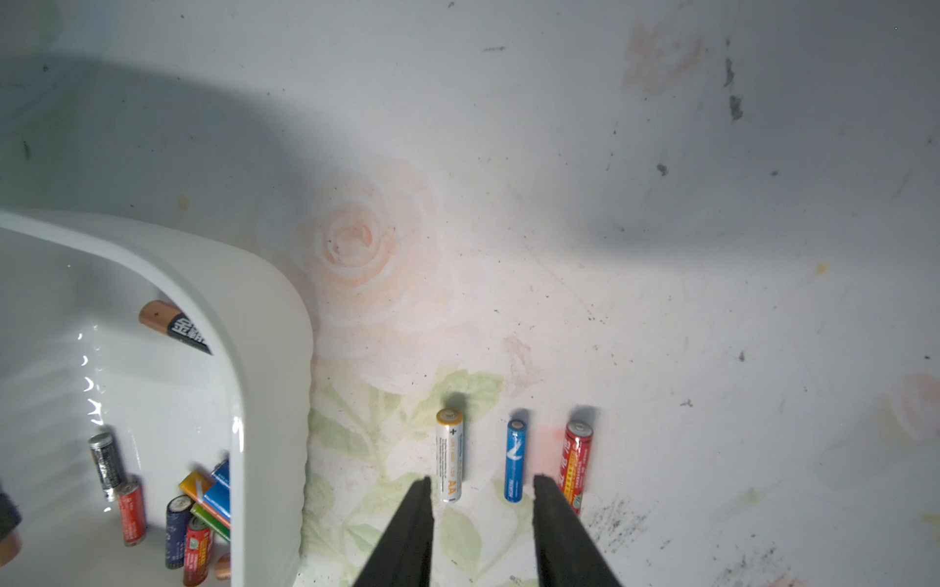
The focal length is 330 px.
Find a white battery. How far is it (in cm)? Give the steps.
Location: (448, 417)
Endpoints: (449, 408), (449, 501)
Size in the image = 501 - 408 = 93 px
Physical size: about 5.0 cm
Distance = focal length * physical size / size in the image = 330 * 5.0 / 93 = 17.7 cm
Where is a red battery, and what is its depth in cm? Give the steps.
Location: (129, 490)
Endpoints: (127, 481), (137, 543)
Size in the image = sqrt((137 - 127)^2 + (543 - 481)^2) = 63 px
Physical size: about 4.3 cm
Distance = focal length * physical size / size in the image = 330 * 4.3 / 63 = 22.5 cm
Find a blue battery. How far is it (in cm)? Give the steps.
Location: (517, 426)
Endpoints: (513, 502), (517, 420)
Size in the image = sqrt((517 - 513)^2 + (502 - 420)^2) = 82 px
Physical size: about 4.5 cm
Distance = focal length * physical size / size in the image = 330 * 4.5 / 82 = 18.1 cm
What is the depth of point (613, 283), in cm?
15.6
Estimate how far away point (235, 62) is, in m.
0.149
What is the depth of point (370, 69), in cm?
14.4
